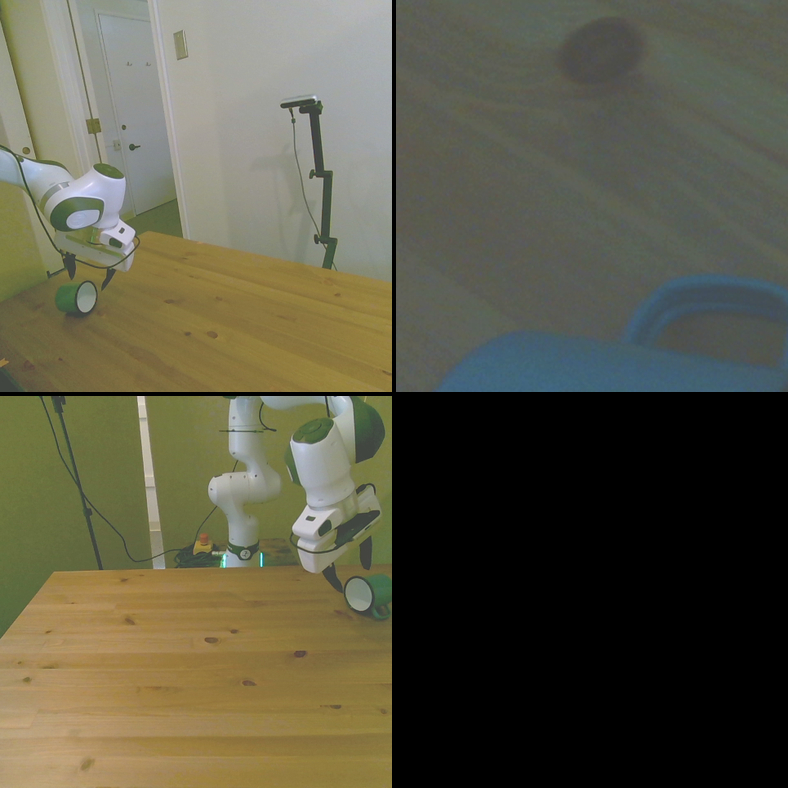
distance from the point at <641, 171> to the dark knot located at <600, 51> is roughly 1.6 inches
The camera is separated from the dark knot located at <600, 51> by 11.6 inches.
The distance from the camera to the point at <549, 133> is 11.7 inches.
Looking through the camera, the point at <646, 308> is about 10.4 inches away.
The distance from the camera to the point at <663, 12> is 11.3 inches.
